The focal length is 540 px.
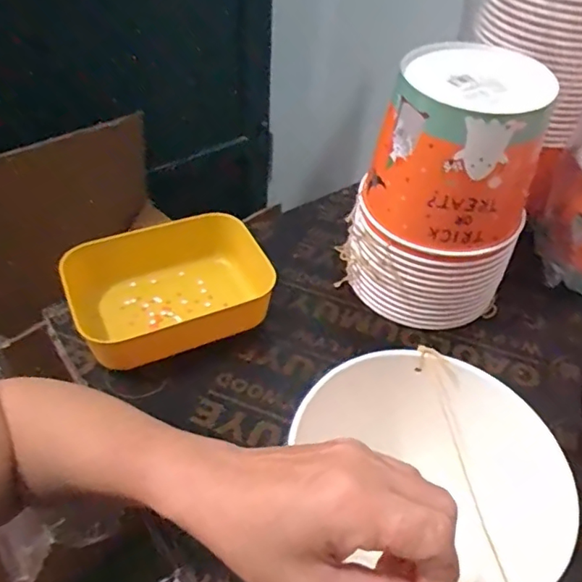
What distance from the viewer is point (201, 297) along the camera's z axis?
1.918 feet

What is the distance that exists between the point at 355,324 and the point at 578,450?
0.234 metres

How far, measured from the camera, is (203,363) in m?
0.528

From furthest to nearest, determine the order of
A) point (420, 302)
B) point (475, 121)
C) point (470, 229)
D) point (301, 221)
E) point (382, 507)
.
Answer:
point (301, 221) > point (420, 302) > point (470, 229) > point (475, 121) > point (382, 507)

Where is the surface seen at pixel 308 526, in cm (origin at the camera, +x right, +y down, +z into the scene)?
(0.7, 9.8, 22.4)

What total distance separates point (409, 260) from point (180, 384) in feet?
0.817

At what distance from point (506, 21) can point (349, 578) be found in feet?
1.794

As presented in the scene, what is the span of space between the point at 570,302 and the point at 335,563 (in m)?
0.499

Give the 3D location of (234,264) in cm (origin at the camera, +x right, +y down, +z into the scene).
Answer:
(-6.3, -2.9, 60.1)

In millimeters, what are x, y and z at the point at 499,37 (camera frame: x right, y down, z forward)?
(220, -267, 569)

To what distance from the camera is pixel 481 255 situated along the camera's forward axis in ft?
1.671

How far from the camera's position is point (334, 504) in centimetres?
22.2

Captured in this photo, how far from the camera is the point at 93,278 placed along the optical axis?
0.580 m

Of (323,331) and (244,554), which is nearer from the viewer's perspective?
(244,554)

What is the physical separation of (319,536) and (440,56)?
43.2 centimetres

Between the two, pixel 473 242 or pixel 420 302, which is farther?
pixel 420 302

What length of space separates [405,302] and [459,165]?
0.535ft

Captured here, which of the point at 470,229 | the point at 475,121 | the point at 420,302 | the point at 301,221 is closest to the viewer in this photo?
the point at 475,121

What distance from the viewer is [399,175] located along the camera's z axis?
48.3 centimetres

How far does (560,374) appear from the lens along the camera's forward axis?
53.8 centimetres

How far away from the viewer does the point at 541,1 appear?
0.510 meters

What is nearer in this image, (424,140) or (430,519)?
(430,519)

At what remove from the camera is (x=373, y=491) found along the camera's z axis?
22.7cm
